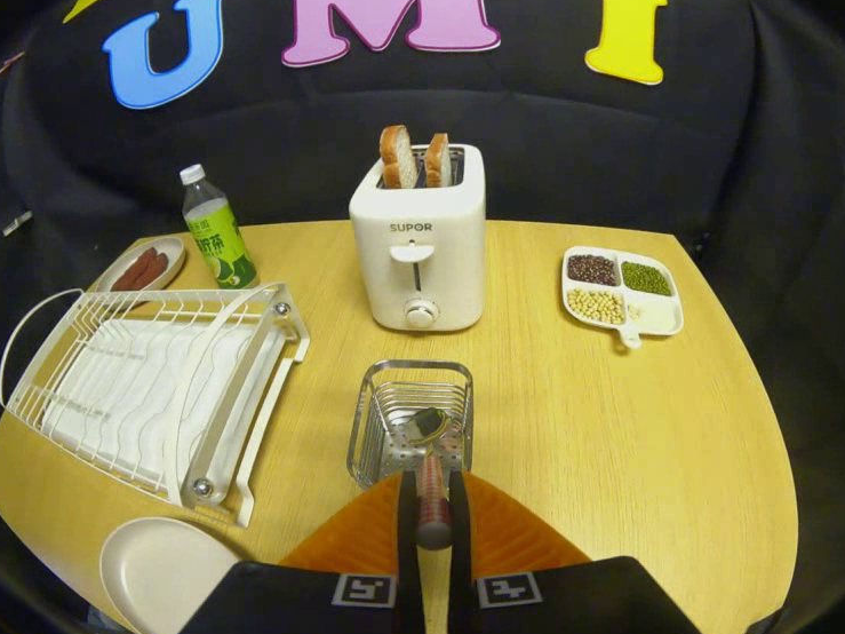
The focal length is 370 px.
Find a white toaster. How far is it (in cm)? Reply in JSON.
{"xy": [414, 224], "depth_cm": 30.0}
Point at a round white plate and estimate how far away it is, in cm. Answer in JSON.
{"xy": [170, 245], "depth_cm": 54.9}
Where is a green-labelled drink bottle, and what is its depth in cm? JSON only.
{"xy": [206, 205], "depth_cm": 36.0}
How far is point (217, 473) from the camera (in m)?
0.260
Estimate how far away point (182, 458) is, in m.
0.275
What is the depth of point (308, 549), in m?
0.081
